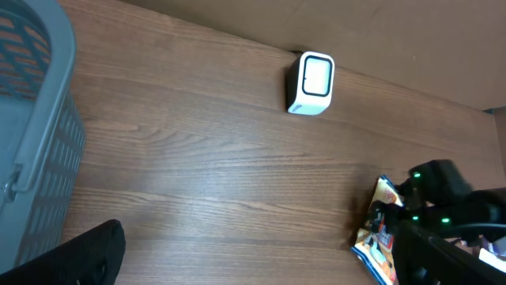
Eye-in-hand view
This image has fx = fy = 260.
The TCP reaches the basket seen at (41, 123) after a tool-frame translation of 162 mm to the left, 1 mm up and 110 mm forward.
